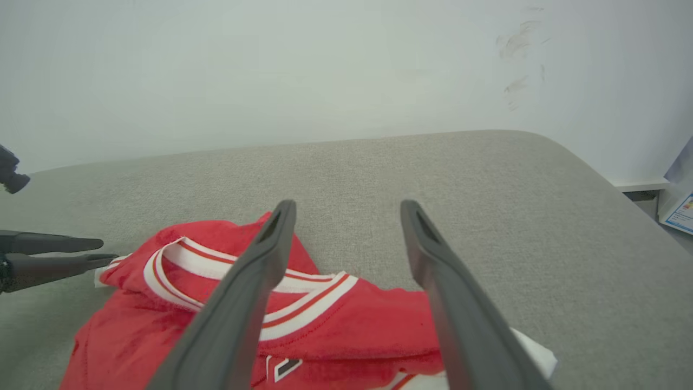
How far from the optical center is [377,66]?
54.8 centimetres

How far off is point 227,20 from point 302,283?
0.535m

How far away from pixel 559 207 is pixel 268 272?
0.346 m

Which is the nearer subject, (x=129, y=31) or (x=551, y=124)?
(x=129, y=31)

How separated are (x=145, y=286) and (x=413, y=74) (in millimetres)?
565

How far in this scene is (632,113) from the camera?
59.1 centimetres

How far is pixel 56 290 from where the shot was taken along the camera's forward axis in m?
0.255

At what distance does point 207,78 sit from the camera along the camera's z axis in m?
0.566

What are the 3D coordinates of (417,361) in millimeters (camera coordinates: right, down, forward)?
(45, 105, 161)

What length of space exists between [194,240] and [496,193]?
0.329 meters

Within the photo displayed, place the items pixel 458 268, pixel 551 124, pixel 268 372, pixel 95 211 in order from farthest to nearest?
pixel 551 124 > pixel 95 211 > pixel 268 372 > pixel 458 268

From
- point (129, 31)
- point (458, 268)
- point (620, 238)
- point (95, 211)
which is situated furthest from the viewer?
point (129, 31)

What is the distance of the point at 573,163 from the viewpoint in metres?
0.375

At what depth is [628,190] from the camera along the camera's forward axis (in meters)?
0.723

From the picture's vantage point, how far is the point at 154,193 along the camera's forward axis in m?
0.377

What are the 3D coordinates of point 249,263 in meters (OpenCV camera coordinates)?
(-0.028, 0.021, 0.077)

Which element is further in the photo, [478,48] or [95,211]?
[478,48]

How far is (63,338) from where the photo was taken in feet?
0.717

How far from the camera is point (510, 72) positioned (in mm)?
549

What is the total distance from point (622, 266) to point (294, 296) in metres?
0.297

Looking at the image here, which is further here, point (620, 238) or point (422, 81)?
point (422, 81)

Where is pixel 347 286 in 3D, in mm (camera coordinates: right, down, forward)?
(1, 72, 201)

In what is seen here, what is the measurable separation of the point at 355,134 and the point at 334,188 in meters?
0.329
